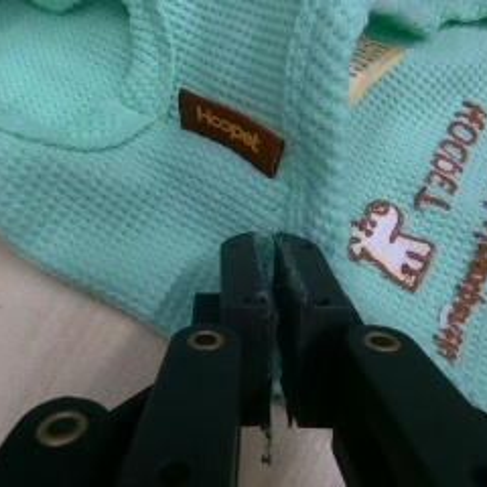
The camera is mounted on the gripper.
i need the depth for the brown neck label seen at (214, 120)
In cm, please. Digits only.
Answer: 10.1
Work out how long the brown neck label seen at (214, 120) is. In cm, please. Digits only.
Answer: 2.8
